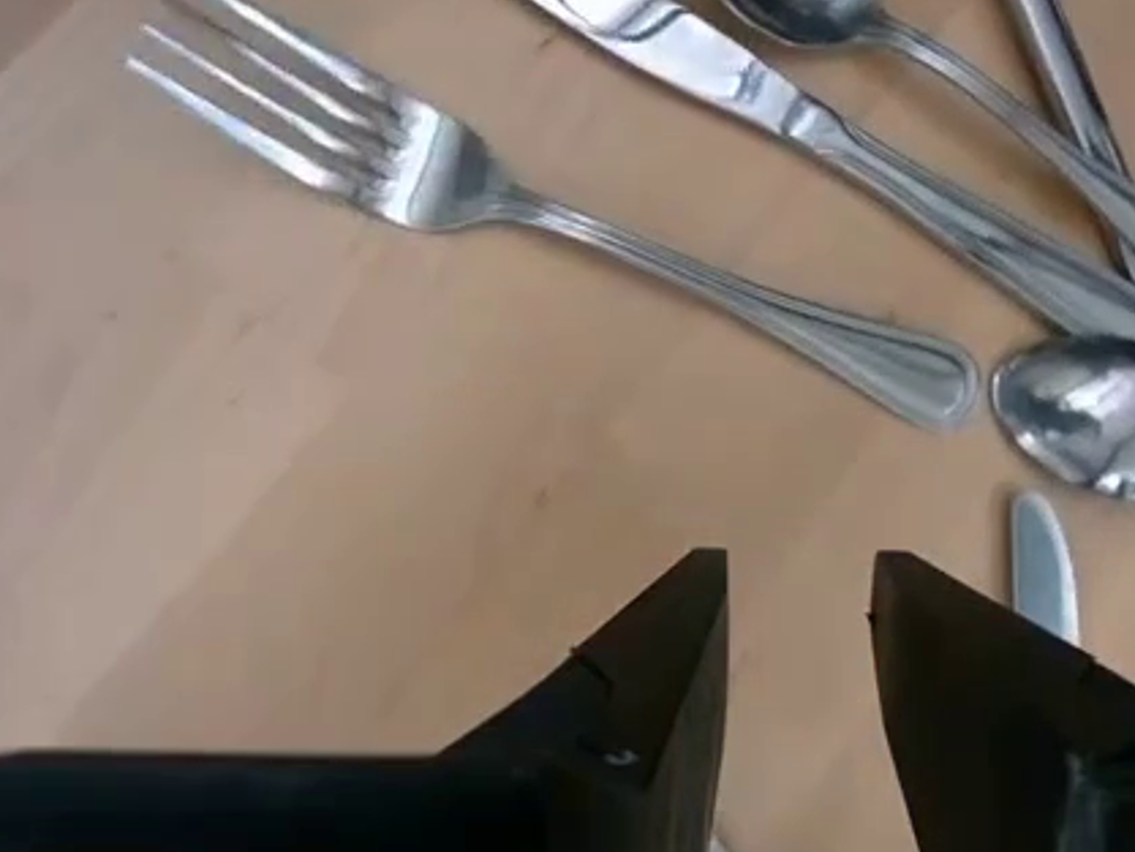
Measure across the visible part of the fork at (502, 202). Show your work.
Physical span ≈ 20.1 cm
Edge pixels: (145, 27), (957, 425)
Apparent span = √((957 - 145)² + (425 - 27)²) = 904 px
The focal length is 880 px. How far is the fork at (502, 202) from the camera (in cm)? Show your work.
Distance = focal length · physical span / apparent span = 880 · 20.1 / 904 = 19.6 cm
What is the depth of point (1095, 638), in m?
0.225
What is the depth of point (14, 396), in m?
0.179
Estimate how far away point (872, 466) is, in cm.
21.4
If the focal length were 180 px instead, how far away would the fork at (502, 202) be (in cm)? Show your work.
Distance = focal length · physical span / apparent span = 180 · 20.1 / 904 = 4.0 cm
